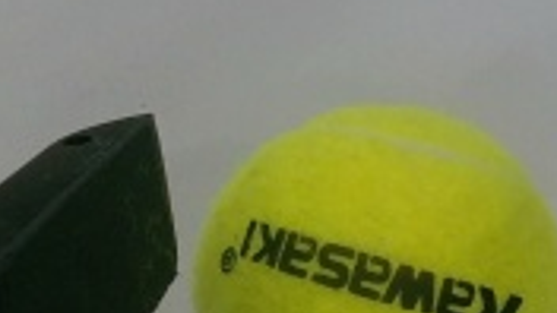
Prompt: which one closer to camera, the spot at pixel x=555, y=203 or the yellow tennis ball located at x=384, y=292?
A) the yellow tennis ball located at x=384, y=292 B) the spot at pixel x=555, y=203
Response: A) the yellow tennis ball located at x=384, y=292

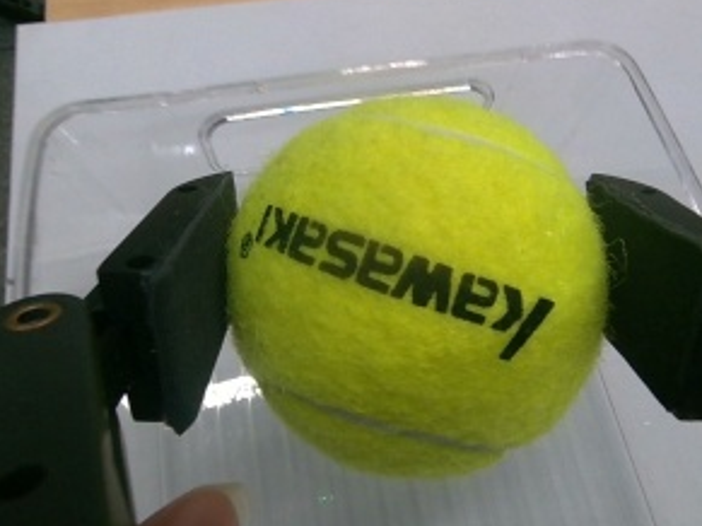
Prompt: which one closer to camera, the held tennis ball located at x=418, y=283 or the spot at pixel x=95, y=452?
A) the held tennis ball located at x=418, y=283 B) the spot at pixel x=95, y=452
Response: B) the spot at pixel x=95, y=452

